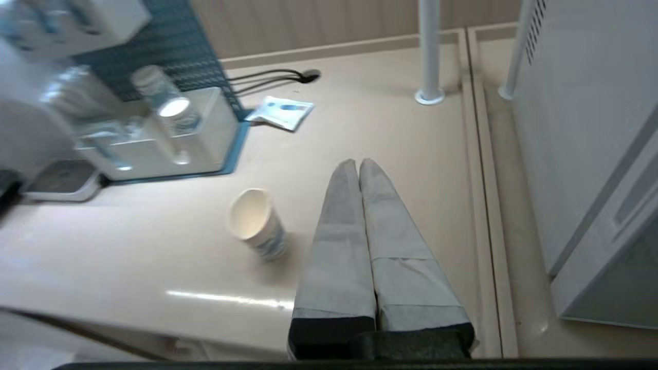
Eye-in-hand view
[request] Set the gripper width for the cup at [254, 222]: how wide is it?
[A] 64mm [B] 37mm
[reply] A
[request] How long is the cup at [254, 222] in reality?
[A] 203mm [B] 104mm [C] 54mm [D] 28mm
[reply] B
